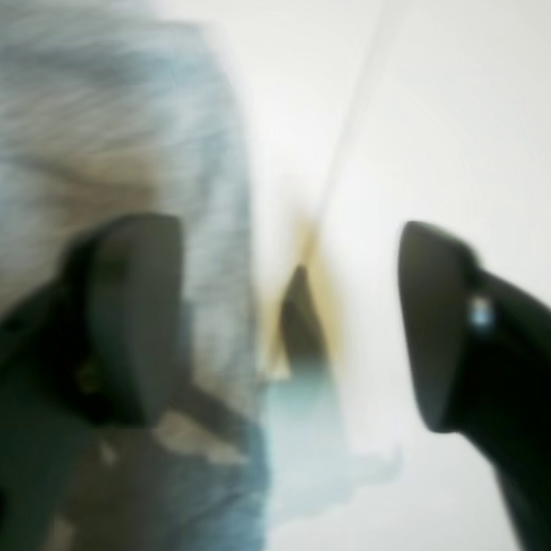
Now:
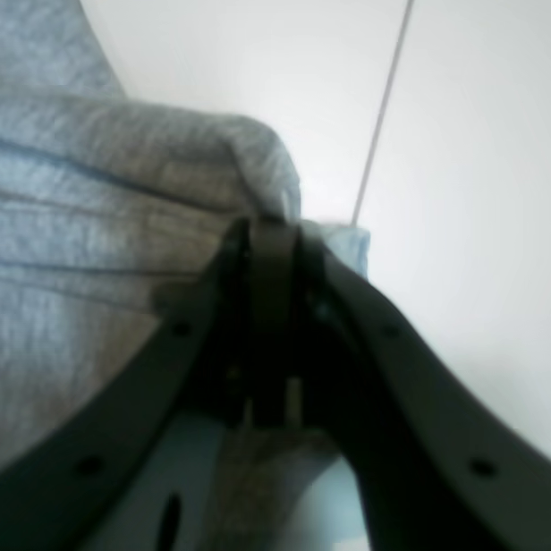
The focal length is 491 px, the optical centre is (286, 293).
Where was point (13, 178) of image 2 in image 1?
hidden
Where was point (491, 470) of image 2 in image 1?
on the gripper
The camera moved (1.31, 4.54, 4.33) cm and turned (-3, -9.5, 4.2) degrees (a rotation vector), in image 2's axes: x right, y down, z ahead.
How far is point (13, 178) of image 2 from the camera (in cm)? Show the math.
Match in image 1: hidden, so can't triangulate
Depth by eye ≈ 13.0 cm
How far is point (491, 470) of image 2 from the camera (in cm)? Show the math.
Match in image 1: it moves with the camera, so can't triangulate
Depth by eye ≈ 5.8 cm
